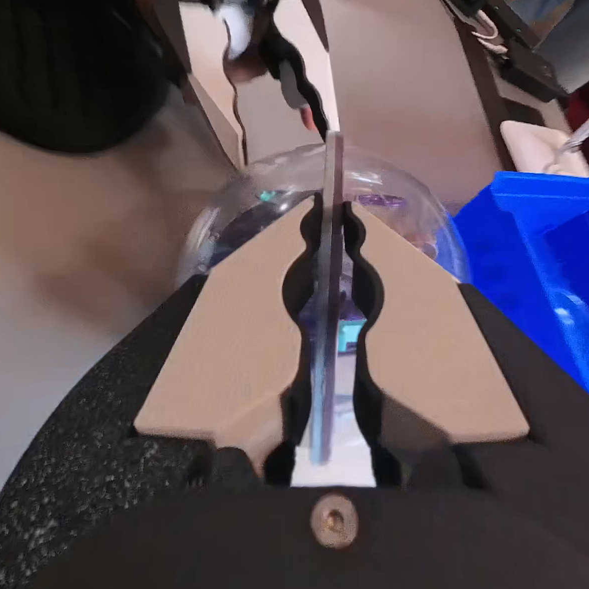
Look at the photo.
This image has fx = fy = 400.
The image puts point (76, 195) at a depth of 11 inches.
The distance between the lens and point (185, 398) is 3 inches.
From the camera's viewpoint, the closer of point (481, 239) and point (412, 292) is point (412, 292).
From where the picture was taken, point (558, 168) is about 20 inches away.
